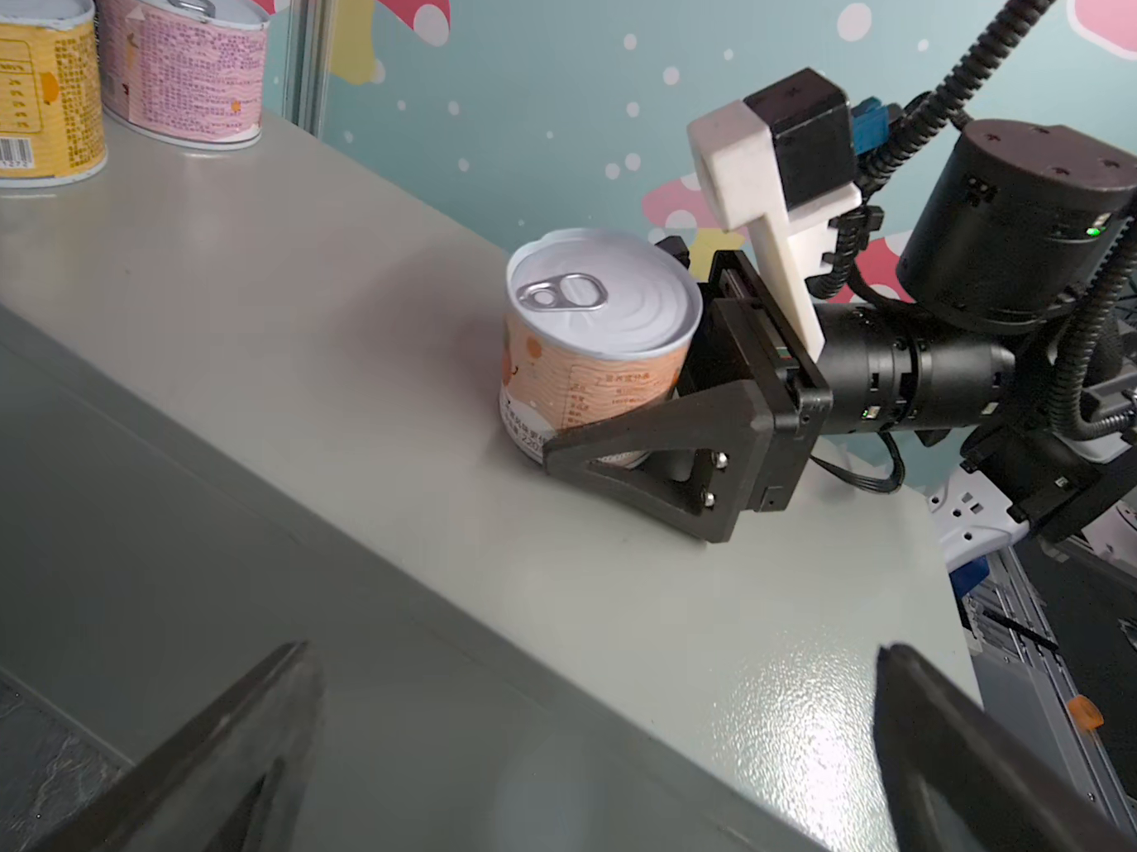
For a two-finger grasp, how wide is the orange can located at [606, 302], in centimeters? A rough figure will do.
7 cm
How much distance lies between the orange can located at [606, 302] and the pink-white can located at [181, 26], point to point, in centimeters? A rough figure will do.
25 cm
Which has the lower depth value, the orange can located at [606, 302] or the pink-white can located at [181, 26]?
the orange can
